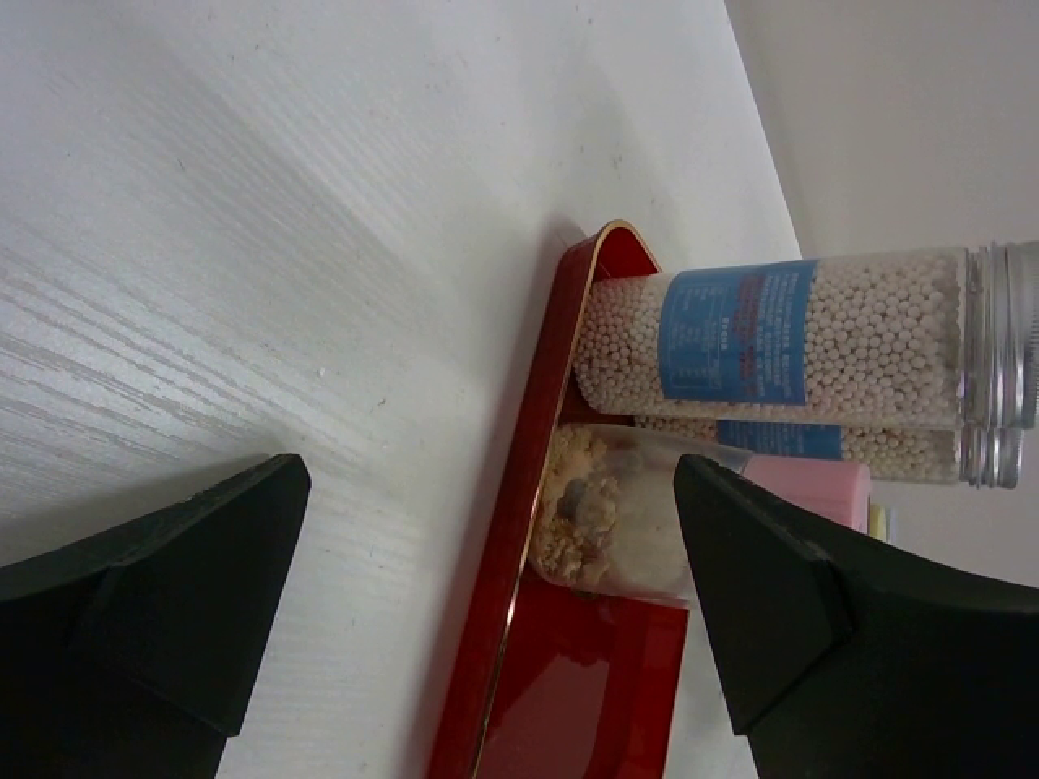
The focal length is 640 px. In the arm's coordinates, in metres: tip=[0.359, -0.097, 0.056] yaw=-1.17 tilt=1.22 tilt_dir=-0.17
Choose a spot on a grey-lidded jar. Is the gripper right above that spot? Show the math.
Grey-lidded jar: at (896, 340)
Spot straight below the gripper: (359, 462)
Error right in the picture ≈ 0.102 m
Error up in the picture ≈ 0.035 m
Picture right, in the arm's axes = (cos(yaw), sin(yaw)) = (cos(-1.17), sin(-1.17)) = (0.390, -0.921)
Picture up, in the arm's axes = (-sin(yaw), cos(yaw)) = (0.921, 0.390)
Move = error right × picture right + error up × picture up = 0.102 × (0.390, -0.921) + 0.035 × (0.921, 0.390) = (0.072, -0.080) m
Target = tip + move = (0.359, -0.097) + (0.072, -0.080) = (0.431, -0.177) m
Distance to move = √(0.072² + (-0.080)²) = 0.108 m
Lined up (within 0.02 m)? 0.108 ≥ 0.02, so no
